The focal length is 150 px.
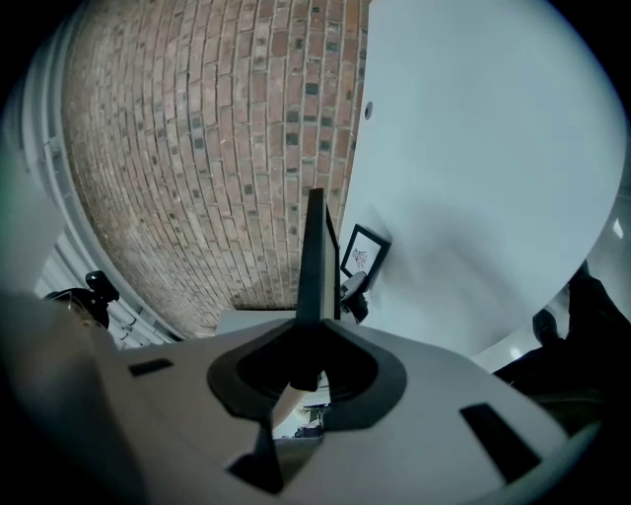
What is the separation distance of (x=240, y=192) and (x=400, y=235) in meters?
0.583

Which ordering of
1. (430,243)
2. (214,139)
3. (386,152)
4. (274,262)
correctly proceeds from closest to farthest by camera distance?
1. (430,243)
2. (386,152)
3. (214,139)
4. (274,262)

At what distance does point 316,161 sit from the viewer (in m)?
0.509

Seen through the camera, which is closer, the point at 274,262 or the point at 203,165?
the point at 203,165

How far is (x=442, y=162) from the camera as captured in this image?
0.167 m

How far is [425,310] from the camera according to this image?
216mm

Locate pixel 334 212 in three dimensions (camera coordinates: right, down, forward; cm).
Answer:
(9.5, -16.3, 64.9)

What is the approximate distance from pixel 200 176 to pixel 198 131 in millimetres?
173

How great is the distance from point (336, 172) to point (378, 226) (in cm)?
30.2

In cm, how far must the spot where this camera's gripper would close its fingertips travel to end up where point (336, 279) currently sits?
9.9

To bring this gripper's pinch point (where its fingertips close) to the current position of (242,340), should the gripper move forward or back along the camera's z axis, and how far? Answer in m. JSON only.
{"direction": "back", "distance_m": 0.043}

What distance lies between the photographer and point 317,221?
130mm

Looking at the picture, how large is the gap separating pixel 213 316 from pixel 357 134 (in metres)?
1.615

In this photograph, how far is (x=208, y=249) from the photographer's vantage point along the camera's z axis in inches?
27.31

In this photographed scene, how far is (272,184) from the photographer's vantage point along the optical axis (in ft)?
1.798

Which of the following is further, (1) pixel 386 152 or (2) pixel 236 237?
(2) pixel 236 237

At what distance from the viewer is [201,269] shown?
30.57 inches

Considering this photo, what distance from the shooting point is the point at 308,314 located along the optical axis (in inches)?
3.83

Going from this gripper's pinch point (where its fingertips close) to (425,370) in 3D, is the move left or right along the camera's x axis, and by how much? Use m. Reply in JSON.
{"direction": "right", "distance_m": 0.051}

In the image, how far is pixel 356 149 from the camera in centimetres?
47.4

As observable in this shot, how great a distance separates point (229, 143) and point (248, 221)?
328 mm

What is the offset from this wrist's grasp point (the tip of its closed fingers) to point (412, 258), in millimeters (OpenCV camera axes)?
(196, -34, 147)

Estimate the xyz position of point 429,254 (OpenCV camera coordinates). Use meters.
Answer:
(0.194, 0.010, 0.213)

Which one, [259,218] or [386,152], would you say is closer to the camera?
[386,152]

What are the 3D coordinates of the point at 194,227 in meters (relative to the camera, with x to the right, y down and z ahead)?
(-0.577, -0.105, 0.608)

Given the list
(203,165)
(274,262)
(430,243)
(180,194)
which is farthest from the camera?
(274,262)

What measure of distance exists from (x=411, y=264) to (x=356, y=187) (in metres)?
0.353
